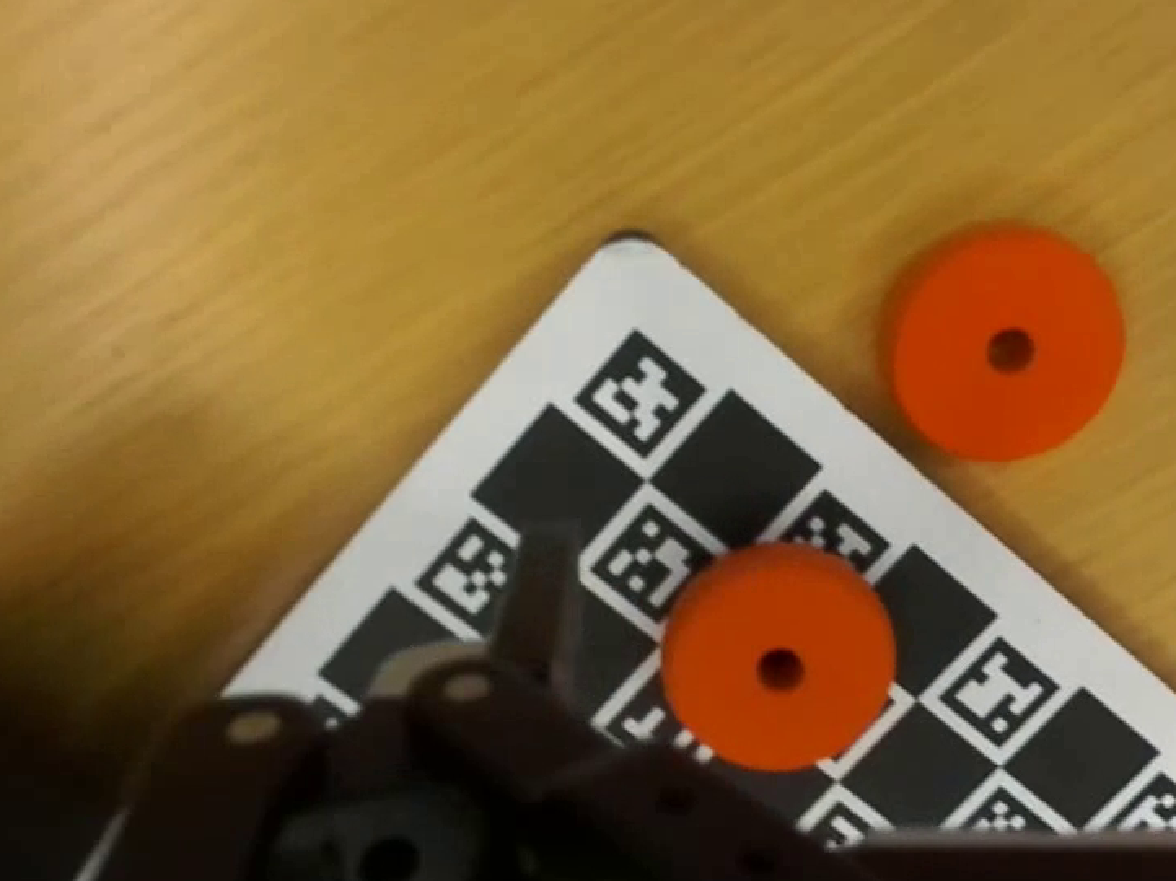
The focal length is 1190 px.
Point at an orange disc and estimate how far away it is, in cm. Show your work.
Pixel: (771, 609)
Opposite edges: (695, 574), (859, 738)
Apparent size = √((859 - 695)² + (738 - 574)²) = 232 px
Actual size ≈ 3.8 cm
Distance from the camera = focal length · actual size / apparent size = 1190 · 3.8 / 232 = 19.5 cm
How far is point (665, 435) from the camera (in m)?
0.19
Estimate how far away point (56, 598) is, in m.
0.20
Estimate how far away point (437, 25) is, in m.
0.18
